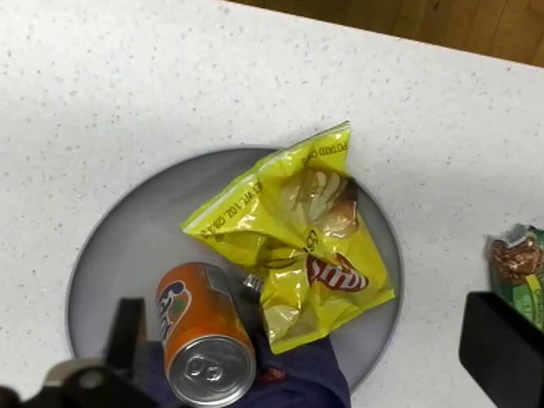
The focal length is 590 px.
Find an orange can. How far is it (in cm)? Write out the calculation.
Position in the image: (208, 346)
Endpoints: (161, 340), (244, 330)
Size in pixels = sqrt((244 - 161)**2 + (340 - 330)**2) = 84 px
True size ~ 5.2 cm
Depth = focal length * true size / size in pixels = 590 * 5.2 / 84 = 36.5 cm
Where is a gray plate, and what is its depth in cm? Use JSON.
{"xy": [136, 245], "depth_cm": 43.1}
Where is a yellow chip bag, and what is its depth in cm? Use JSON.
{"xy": [283, 223], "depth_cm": 38.9}
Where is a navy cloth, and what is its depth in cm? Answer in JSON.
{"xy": [294, 406], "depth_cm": 40.4}
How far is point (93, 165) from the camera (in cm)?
40.6
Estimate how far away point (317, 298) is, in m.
0.436
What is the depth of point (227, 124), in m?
0.409
